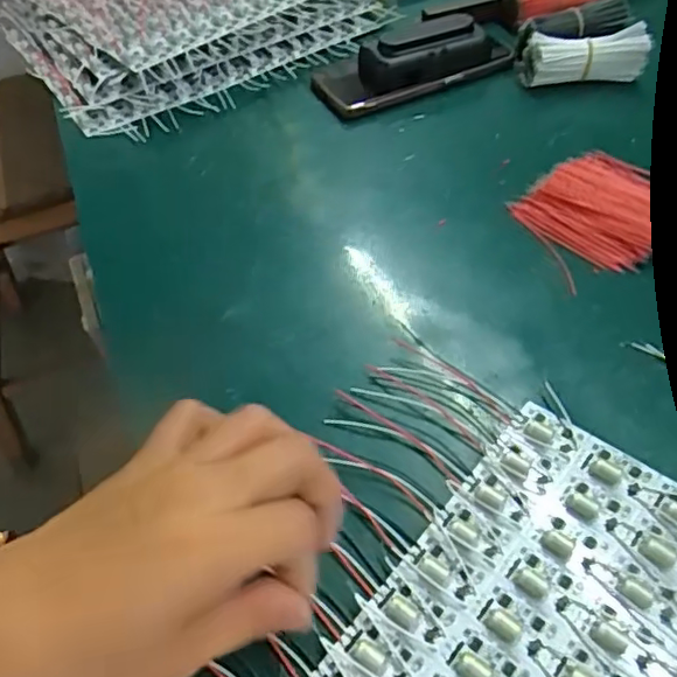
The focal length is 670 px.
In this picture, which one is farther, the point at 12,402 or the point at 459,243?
the point at 12,402

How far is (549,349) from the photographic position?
0.372 meters

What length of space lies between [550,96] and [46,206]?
0.645 m

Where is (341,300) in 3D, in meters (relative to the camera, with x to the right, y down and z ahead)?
(0.002, -0.023, 0.398)

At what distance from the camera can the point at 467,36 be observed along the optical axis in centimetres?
54.2

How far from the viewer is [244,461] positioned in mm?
244

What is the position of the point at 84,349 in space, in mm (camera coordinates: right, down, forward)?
(-426, 19, 1119)

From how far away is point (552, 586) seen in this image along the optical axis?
28.6 cm

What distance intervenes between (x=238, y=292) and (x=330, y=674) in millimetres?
233

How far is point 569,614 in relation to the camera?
0.278 metres

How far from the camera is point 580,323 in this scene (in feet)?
1.258

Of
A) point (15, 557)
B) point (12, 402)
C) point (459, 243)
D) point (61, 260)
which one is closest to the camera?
point (15, 557)

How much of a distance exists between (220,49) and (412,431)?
397 mm

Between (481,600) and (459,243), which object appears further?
(459,243)

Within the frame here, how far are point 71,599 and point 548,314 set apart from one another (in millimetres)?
289

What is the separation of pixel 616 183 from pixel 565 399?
17.0 cm

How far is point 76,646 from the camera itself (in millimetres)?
209

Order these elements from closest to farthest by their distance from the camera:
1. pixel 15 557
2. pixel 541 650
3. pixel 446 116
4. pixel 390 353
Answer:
pixel 15 557, pixel 541 650, pixel 390 353, pixel 446 116

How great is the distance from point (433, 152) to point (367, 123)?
0.064 metres

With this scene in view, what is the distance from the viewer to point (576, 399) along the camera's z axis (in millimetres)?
348

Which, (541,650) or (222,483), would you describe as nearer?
(222,483)

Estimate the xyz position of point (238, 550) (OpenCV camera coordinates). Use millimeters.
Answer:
(-34, 71, 224)

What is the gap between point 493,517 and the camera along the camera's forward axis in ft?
1.008
